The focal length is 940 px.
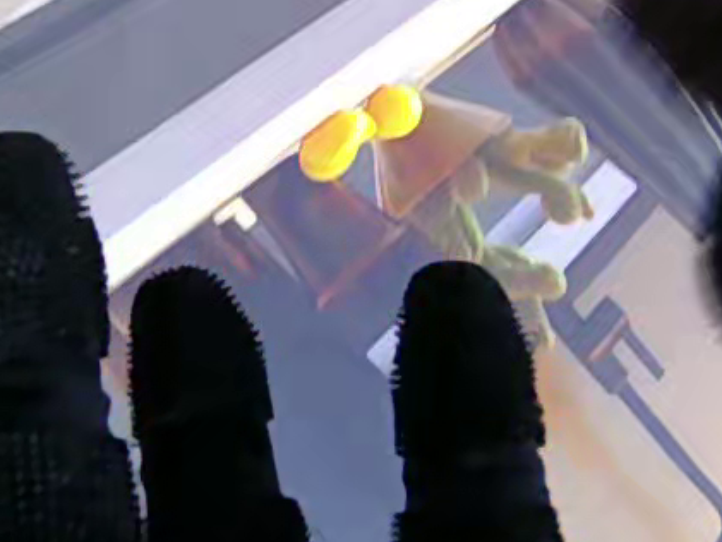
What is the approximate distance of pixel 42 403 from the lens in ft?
0.254

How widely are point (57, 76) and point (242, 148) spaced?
0.099 metres

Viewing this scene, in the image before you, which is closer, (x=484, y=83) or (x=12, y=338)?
(x=12, y=338)

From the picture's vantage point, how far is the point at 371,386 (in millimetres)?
463

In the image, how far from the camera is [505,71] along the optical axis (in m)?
0.593

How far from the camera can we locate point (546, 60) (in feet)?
2.014

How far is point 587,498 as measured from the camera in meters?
0.503

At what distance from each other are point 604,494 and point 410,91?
245 millimetres

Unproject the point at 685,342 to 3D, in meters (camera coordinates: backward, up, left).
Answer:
(-0.577, -0.043, -0.186)

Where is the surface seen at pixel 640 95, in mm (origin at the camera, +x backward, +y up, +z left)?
(-642, 112, -177)

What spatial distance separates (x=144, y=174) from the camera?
0.452 m

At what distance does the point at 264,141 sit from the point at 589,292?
20.6 centimetres

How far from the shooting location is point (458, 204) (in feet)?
1.753

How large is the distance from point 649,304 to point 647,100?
148 millimetres

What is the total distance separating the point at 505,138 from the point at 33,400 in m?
0.513

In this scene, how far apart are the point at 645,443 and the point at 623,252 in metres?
0.115

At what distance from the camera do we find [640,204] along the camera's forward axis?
0.603 m

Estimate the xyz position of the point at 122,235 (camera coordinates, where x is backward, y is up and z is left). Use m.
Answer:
(-0.432, 0.016, 0.113)

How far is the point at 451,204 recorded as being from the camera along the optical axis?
1.748 ft
